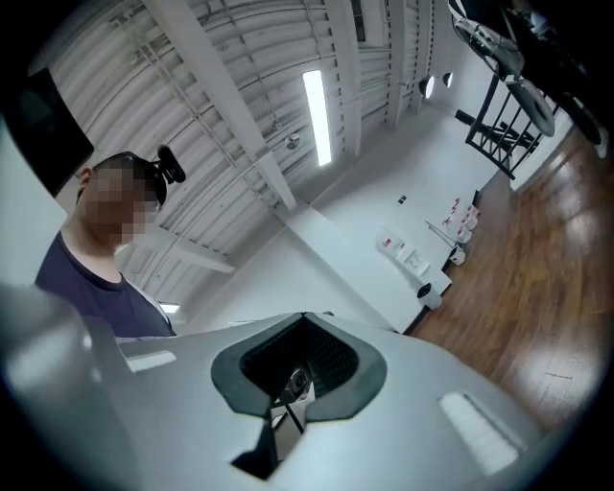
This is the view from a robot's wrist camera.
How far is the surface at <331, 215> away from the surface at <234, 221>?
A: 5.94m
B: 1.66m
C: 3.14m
B

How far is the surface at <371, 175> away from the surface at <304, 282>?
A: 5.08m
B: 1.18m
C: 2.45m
C

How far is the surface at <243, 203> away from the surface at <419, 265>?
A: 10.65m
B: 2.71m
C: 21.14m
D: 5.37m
B

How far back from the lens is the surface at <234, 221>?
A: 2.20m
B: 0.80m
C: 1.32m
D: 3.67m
A

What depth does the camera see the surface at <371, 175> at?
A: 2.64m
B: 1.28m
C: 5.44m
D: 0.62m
A

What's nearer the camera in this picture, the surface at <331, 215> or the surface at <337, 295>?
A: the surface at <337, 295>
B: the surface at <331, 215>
A

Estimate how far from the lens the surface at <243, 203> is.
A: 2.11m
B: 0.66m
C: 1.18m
A

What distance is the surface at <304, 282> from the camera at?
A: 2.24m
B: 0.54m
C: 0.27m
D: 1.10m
A

